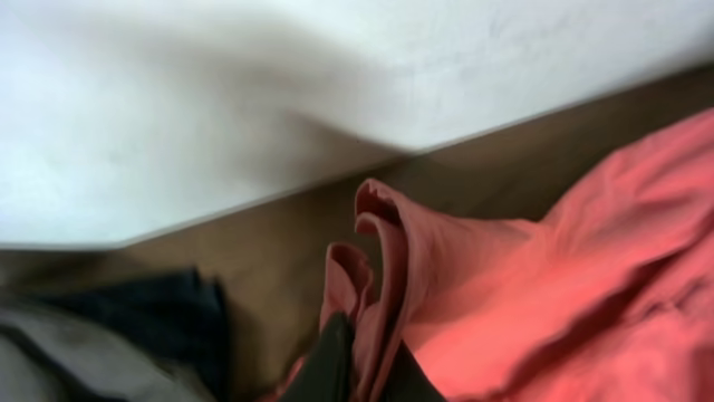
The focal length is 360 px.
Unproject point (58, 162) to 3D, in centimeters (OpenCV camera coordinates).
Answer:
(-21.8, -2.8, 25.9)

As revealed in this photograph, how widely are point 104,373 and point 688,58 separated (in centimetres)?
67.3

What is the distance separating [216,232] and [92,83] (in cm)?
20.8

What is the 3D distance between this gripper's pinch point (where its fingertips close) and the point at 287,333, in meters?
0.280

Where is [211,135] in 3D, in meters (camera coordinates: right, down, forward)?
(-0.118, -0.052, 0.287)

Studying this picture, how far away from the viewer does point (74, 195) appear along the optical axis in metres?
0.296

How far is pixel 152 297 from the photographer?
13.23 inches

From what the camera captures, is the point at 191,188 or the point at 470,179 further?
the point at 470,179

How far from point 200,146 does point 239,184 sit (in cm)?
7.7

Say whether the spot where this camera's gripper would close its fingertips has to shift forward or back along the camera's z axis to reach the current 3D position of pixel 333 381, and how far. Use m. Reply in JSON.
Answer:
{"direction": "back", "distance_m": 0.036}

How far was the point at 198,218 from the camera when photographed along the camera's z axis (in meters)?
0.395

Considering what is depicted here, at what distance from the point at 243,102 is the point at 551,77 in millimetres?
310

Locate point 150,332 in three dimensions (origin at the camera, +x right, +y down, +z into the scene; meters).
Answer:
(-0.177, 0.110, 0.302)

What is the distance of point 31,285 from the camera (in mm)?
375

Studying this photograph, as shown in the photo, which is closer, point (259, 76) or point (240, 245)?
point (259, 76)

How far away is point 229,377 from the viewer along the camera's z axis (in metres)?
0.333

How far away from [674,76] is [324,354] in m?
0.603

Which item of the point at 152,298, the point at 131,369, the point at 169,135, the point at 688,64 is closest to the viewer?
the point at 131,369

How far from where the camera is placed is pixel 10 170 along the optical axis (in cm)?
25.1

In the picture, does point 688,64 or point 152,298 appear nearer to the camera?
point 152,298

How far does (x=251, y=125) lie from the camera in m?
0.292

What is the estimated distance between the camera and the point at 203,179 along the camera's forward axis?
1.099 ft

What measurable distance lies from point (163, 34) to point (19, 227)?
0.243 m

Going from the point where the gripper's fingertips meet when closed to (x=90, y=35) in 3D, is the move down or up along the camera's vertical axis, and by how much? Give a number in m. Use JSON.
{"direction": "up", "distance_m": 0.121}

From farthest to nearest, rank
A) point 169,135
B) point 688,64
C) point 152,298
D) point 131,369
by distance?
point 688,64 > point 152,298 > point 169,135 > point 131,369

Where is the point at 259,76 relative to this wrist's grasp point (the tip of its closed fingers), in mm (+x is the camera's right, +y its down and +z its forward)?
(-69, -120, 154)

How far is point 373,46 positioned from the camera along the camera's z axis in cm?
26.0
